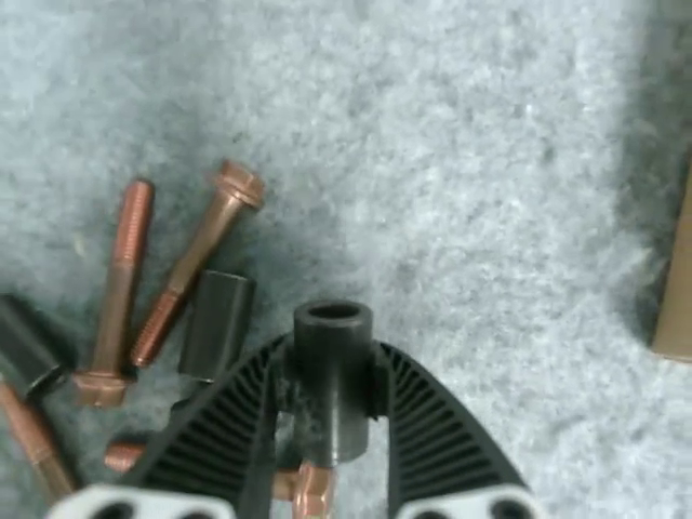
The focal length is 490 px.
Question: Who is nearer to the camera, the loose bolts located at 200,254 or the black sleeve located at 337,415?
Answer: That would be the black sleeve.

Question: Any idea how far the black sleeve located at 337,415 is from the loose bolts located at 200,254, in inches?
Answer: It comes to 2.9 inches.

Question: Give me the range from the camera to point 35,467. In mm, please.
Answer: 153 millimeters.

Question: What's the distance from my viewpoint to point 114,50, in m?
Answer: It's about 0.175 meters away.

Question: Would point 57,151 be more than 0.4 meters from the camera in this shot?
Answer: nope

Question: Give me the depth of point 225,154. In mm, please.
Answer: Its depth is about 166 millimeters.

